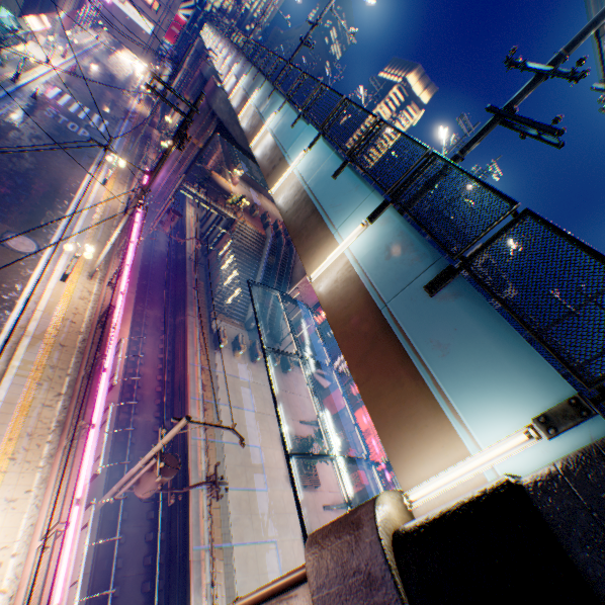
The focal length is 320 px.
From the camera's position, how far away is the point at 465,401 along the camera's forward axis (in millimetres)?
4370

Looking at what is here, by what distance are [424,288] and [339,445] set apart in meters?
27.0

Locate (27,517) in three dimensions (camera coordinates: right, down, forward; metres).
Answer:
(-7.35, 5.76, 8.61)

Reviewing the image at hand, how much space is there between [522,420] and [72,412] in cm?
1235

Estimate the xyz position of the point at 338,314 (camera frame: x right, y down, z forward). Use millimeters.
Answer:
(771, 248, 6863)

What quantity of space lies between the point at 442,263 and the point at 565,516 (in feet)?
12.2

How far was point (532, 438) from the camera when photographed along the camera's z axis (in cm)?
368

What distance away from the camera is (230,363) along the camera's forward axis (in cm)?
2799

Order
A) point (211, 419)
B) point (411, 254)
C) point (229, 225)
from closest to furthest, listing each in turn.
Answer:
point (411, 254)
point (211, 419)
point (229, 225)

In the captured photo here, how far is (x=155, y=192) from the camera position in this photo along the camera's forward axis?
28.2 m

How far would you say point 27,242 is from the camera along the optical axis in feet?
49.3

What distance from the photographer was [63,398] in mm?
11258

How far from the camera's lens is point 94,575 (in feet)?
46.7

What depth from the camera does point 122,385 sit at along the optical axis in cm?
2089

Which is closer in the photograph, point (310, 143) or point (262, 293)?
point (310, 143)

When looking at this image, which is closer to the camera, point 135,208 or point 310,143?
point 310,143

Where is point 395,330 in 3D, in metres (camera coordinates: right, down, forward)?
(1.64, 0.49, 5.67)

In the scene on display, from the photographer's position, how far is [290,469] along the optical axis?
50.7 feet

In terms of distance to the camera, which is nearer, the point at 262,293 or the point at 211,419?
the point at 211,419

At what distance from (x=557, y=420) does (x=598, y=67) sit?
2440 cm

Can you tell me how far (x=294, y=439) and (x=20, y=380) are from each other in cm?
1959

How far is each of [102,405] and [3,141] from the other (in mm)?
17391

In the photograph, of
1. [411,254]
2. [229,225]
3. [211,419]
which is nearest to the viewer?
[411,254]
